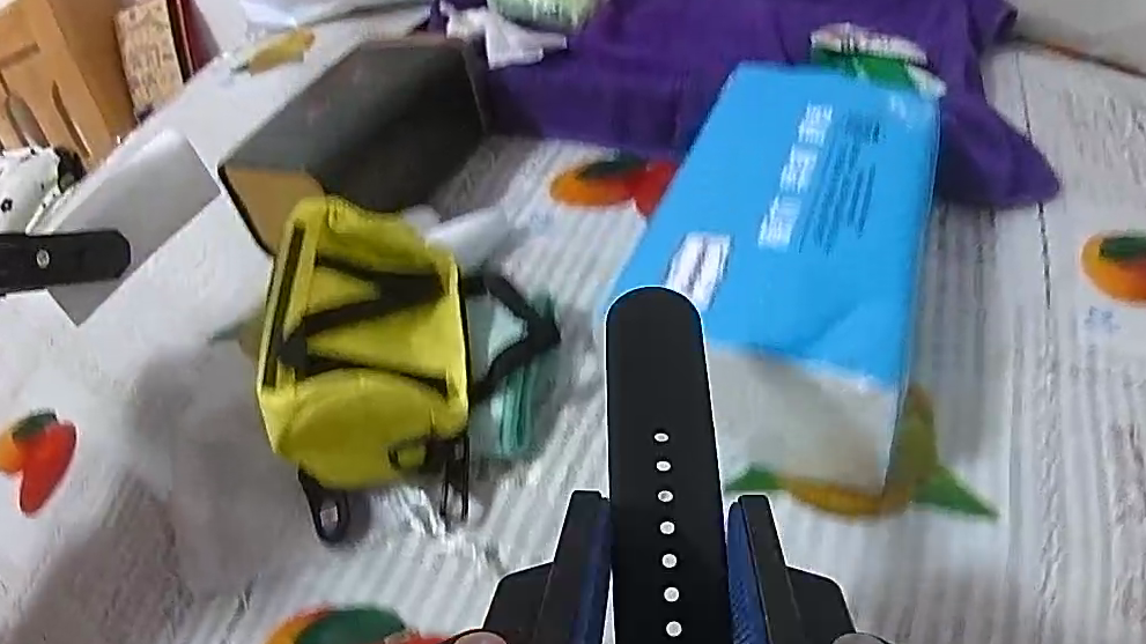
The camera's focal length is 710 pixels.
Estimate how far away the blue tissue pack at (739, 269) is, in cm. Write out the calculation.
Actual size ≈ 8.5 cm
Edges: (632, 256), (918, 291)
Size in pixels = √((918 - 632)² + (291 - 256)²) = 288 px
Depth = focal length · actual size / size in pixels = 710 · 8.5 / 288 = 21.0 cm
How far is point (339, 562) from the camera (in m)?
0.210
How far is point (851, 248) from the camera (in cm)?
20.4
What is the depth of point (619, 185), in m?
0.331
